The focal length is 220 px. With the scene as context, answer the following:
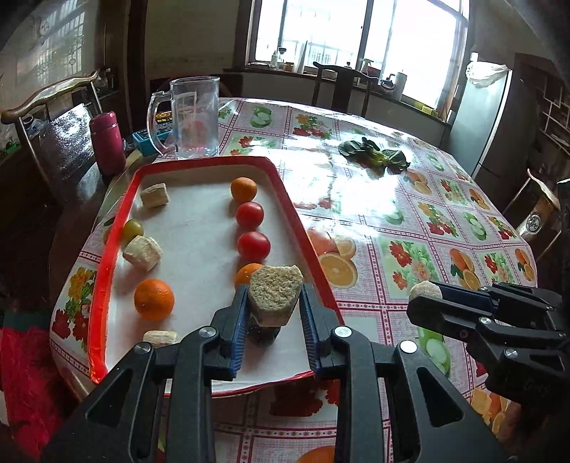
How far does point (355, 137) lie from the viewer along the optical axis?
489 millimetres

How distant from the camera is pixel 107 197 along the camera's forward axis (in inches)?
10.98

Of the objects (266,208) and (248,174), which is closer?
(266,208)

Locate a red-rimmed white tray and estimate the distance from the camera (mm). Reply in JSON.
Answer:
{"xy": [103, 270], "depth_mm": 162}

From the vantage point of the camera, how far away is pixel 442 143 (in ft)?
4.50

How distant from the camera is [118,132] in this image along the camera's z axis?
34.4cm

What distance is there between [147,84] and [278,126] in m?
1.68

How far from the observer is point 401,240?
11.06 inches

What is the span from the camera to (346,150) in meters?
0.45

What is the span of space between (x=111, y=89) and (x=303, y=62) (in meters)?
1.39

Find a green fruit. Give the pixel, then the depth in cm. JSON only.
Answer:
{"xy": [133, 228], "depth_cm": 21.0}

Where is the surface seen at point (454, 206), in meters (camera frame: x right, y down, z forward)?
(0.415, -0.063, 0.376)

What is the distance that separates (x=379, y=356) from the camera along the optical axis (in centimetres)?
6.6

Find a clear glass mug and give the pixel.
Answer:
(190, 117)

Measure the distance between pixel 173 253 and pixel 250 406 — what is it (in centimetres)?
16.9

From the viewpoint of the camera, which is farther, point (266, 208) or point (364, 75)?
point (364, 75)

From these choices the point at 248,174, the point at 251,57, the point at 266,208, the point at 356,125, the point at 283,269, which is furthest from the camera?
the point at 251,57

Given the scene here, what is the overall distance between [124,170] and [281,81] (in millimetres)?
1392

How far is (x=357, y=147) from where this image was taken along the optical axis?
456 mm

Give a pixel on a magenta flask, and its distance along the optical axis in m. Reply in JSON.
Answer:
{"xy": [107, 142], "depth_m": 0.326}

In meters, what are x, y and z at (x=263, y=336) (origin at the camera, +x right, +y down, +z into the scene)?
(-0.008, 0.080, 0.157)

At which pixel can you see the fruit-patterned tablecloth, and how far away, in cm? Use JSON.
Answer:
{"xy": [410, 231], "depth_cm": 29.7}
